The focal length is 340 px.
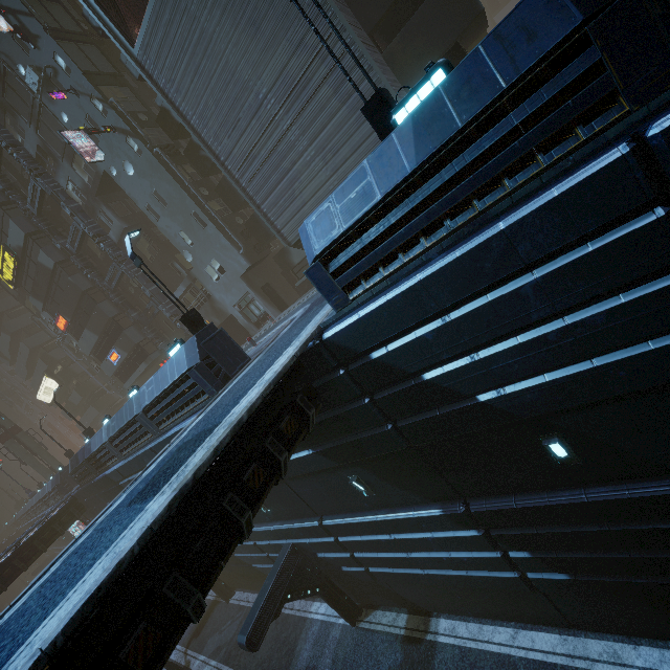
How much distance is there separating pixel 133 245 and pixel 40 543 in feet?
78.9

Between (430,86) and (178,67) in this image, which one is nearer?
(430,86)

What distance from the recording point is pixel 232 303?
26.4m

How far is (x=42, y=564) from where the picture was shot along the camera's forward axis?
5794 cm

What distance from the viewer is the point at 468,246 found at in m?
5.36

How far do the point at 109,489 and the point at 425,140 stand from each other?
26.4 meters

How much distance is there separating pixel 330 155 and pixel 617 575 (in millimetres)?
17966

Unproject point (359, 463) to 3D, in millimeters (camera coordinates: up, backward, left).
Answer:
(-3783, -9883, -726)

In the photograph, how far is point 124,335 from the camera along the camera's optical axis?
1163 inches

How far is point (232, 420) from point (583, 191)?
636 centimetres

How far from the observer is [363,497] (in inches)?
425

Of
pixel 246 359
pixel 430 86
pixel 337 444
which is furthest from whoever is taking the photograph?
pixel 246 359

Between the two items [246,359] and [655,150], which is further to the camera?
[246,359]

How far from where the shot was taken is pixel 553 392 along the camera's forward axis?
6066 millimetres

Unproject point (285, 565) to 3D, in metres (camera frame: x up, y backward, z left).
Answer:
(-9.56, -13.87, 2.06)

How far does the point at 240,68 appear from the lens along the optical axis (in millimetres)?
15688

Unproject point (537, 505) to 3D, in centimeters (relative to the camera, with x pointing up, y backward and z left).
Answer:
(-391, -771, -466)

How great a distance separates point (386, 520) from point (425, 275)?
836cm

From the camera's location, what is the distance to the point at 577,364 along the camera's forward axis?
18.7 ft

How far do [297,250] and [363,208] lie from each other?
695 inches

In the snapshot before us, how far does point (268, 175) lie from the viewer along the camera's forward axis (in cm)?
1794

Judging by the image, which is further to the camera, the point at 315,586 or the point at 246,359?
the point at 315,586

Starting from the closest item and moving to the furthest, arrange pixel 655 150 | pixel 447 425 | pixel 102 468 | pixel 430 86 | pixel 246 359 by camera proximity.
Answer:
pixel 655 150 < pixel 430 86 < pixel 447 425 < pixel 246 359 < pixel 102 468
